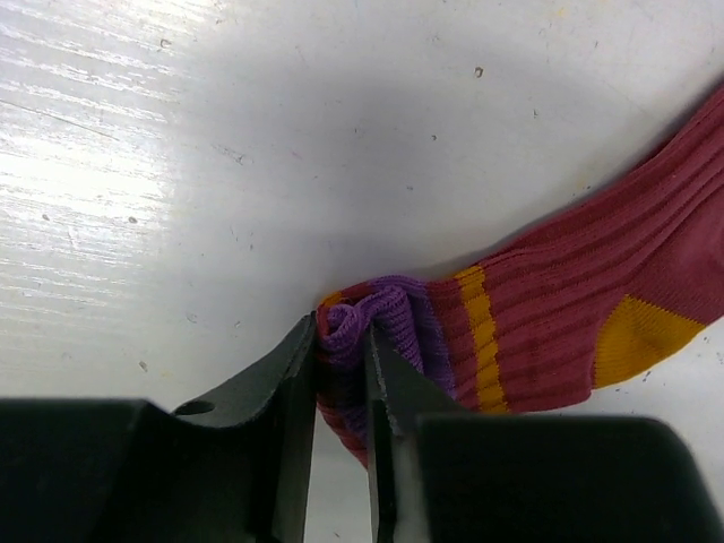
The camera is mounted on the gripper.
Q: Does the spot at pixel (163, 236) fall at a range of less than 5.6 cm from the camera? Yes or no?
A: No.
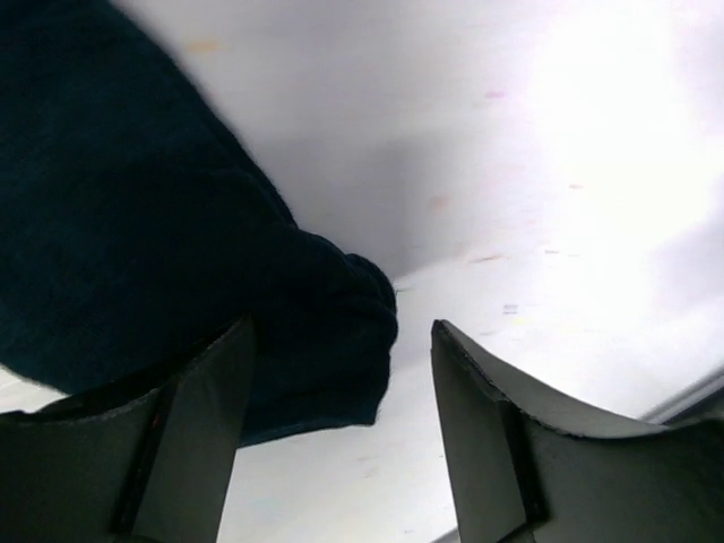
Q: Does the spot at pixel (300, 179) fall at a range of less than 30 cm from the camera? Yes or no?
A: Yes.
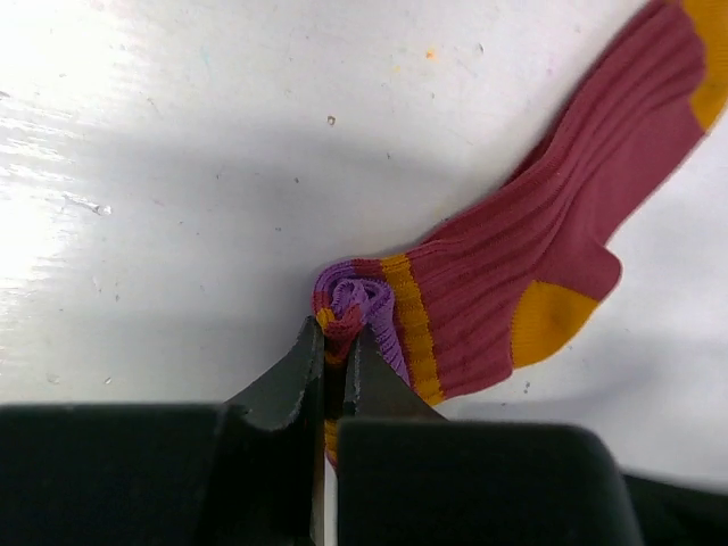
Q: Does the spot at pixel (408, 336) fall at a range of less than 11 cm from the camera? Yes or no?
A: No.
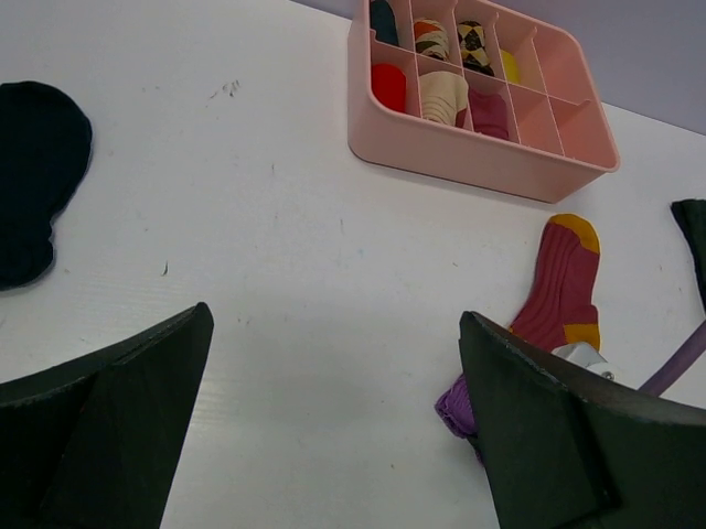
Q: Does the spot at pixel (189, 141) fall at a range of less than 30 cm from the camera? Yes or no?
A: No.
